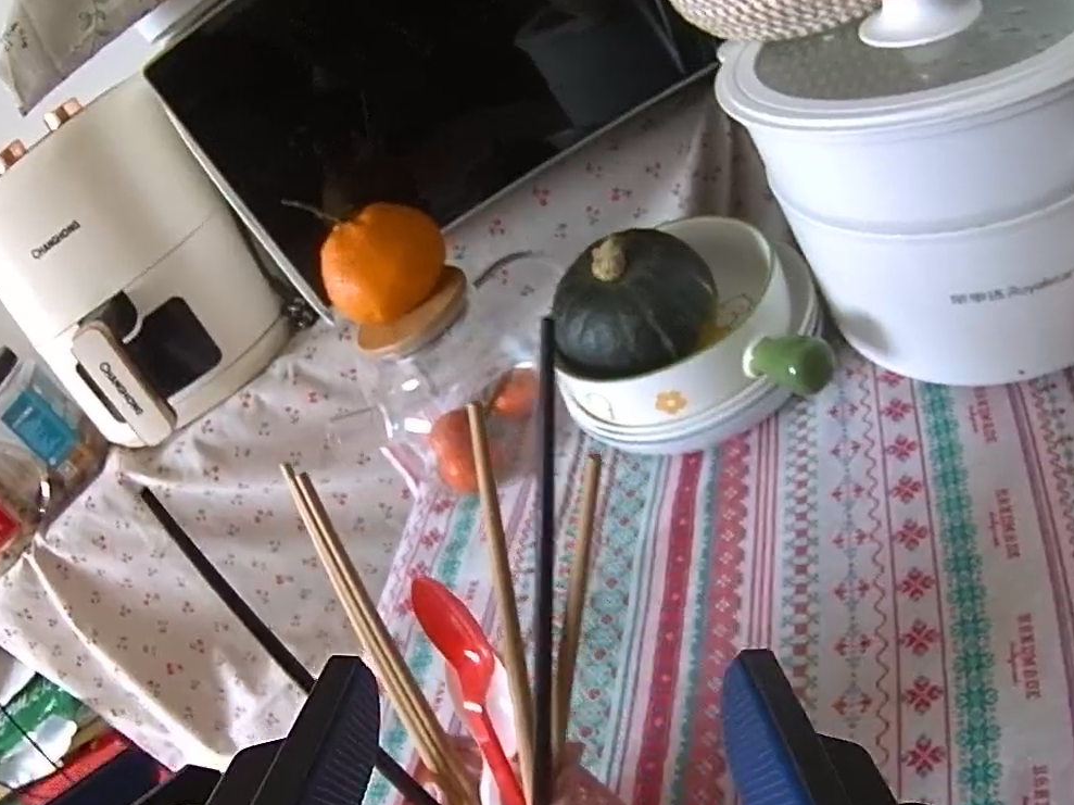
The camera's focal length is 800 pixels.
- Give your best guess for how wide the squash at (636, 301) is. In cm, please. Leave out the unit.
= 10.0
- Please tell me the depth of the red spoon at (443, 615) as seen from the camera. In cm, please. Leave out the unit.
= 25.4
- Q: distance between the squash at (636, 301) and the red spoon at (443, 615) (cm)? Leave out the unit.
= 25.1
